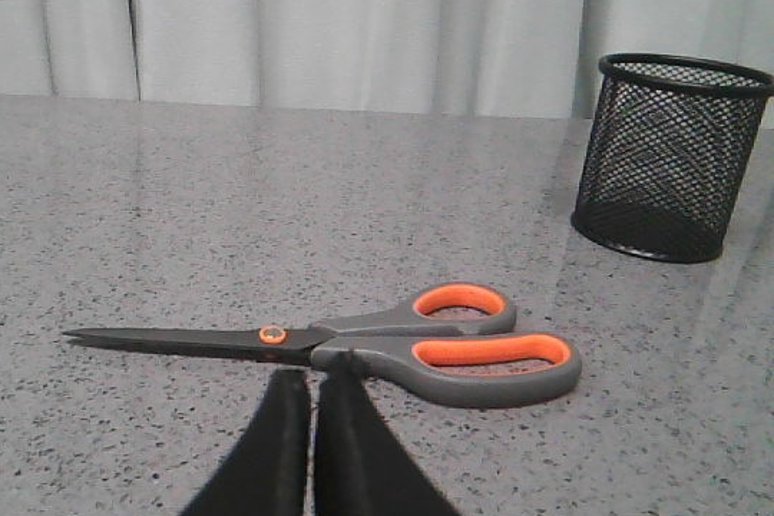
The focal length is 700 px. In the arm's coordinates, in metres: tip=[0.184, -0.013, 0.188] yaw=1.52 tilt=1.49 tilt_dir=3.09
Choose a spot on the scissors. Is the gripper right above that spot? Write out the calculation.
Scissors: pixel (430, 346)
Where the gripper would land: below the picture
Gap right in the picture ≈ 0.051 m
Gap up in the picture ≈ 0.139 m
Picture right, in the arm's axes = (cos(yaw), sin(yaw)) = (cos(1.52), sin(1.52)) = (0.051, 0.999)
Picture up, in the arm's axes = (-sin(yaw), cos(yaw)) = (-0.999, 0.051)
Move = gap right * picture right + gap up * picture up = 0.051 * (0.051, 0.999) + 0.139 * (-0.999, 0.051) = (-0.136, 0.058) m
New position = tip + move = (0.184, -0.013) + (-0.136, 0.058) = (0.048, 0.045) m
Length of the move = sqrt((-0.136)^2 + 0.058^2) = 0.148 m
Lined up (within 0.02 m)? 0.148 >= 0.02, so no
